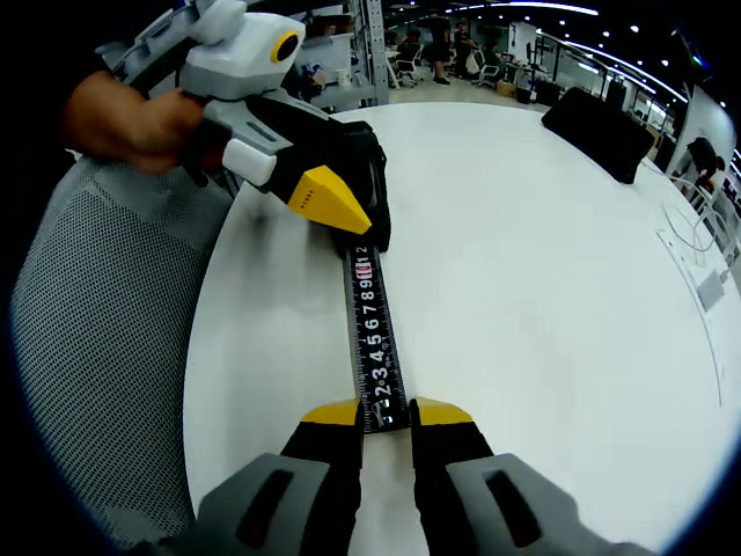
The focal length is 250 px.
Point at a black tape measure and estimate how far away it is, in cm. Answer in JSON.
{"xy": [379, 382], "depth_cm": 12.0}
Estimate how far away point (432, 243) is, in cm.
18.6
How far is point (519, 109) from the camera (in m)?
0.413
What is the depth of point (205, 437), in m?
0.113
